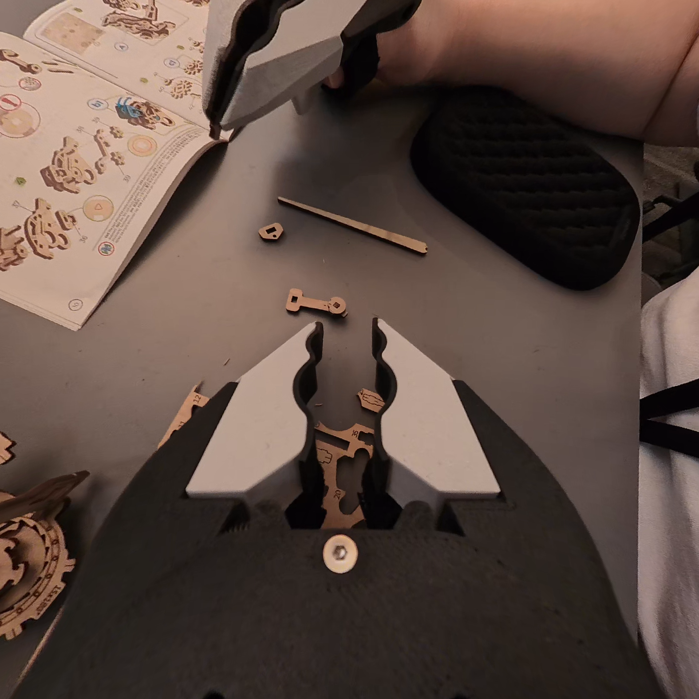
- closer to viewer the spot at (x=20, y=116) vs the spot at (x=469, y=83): the spot at (x=20, y=116)
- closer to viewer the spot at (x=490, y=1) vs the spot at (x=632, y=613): the spot at (x=632, y=613)
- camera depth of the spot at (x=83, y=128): 16.5 centimeters
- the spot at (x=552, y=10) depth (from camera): 20.3 centimeters
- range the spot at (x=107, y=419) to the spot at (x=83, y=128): 16.3 centimeters
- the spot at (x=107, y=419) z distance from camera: 14.2 centimeters
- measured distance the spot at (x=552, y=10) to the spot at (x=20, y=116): 34.1 centimeters
